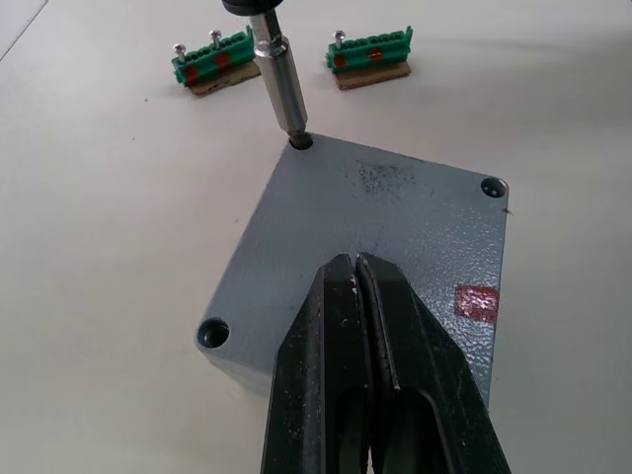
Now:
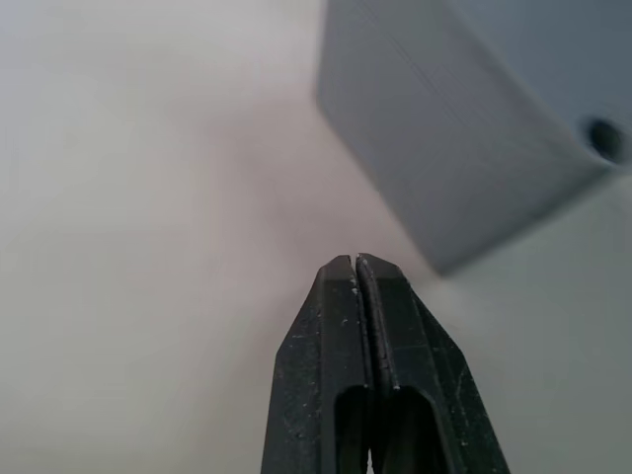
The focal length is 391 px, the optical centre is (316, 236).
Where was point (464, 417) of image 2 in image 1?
on the gripper
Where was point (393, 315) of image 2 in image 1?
on the gripper
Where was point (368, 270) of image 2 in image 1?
on the gripper
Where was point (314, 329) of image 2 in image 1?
on the gripper
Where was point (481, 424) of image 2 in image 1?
on the gripper
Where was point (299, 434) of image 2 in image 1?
on the gripper
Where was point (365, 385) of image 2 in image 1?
on the gripper
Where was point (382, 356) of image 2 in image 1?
on the gripper
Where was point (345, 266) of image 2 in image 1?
on the gripper
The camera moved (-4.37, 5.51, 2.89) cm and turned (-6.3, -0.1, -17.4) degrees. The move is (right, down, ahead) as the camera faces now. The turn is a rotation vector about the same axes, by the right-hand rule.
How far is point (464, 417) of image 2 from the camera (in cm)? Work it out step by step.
In image 1: it moves with the camera, so can't triangulate
Estimated depth ≈ 5.5 cm
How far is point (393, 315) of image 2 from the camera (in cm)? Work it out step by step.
In image 1: it moves with the camera, so can't triangulate
Estimated depth ≈ 6.8 cm
